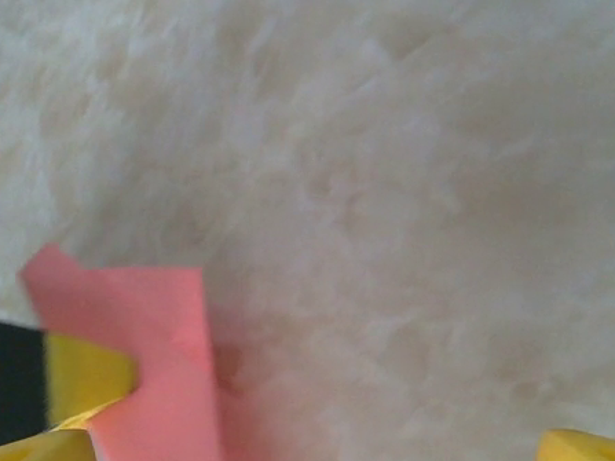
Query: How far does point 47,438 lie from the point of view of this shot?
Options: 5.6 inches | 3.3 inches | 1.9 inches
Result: 3.3 inches
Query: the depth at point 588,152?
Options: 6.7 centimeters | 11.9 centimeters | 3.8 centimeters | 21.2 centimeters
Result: 21.2 centimeters
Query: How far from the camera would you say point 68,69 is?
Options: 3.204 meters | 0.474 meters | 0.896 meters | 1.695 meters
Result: 0.474 meters
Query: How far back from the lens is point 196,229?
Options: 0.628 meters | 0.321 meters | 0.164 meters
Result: 0.321 meters
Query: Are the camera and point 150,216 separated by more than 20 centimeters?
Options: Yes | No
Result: Yes
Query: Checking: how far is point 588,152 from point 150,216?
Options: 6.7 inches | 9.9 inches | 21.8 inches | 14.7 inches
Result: 9.9 inches
